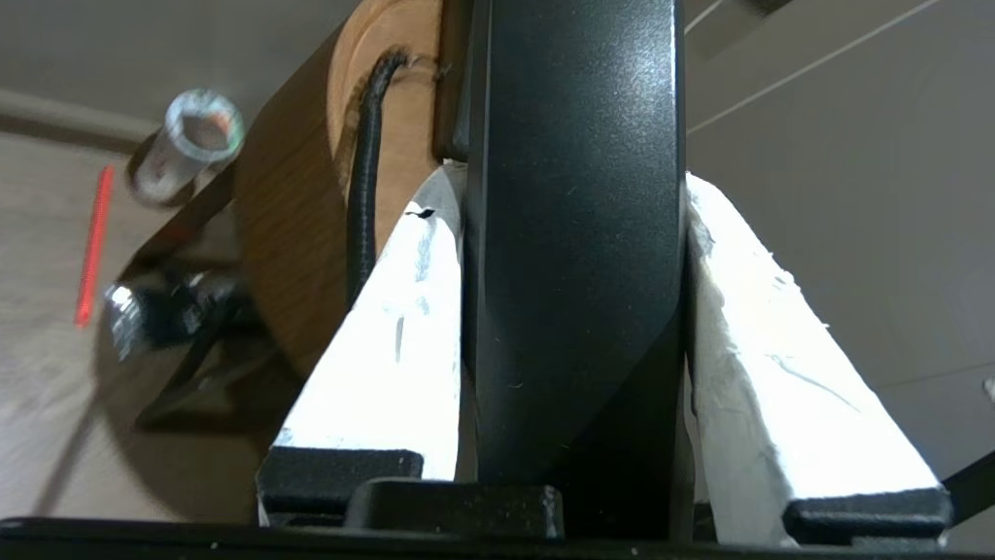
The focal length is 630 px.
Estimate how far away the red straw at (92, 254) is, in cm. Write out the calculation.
Actual span ≈ 23.5 cm
Opposite edges: (81, 328), (107, 165)
Apparent span = √((107 - 81)² + (328 - 165)²) = 165 px
Distance from the camera = focal length · actual span / apparent span = 630 · 23.5 / 165 = 89.7 cm
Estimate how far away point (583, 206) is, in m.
0.093
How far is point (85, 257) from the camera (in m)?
0.843
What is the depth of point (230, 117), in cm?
86.8
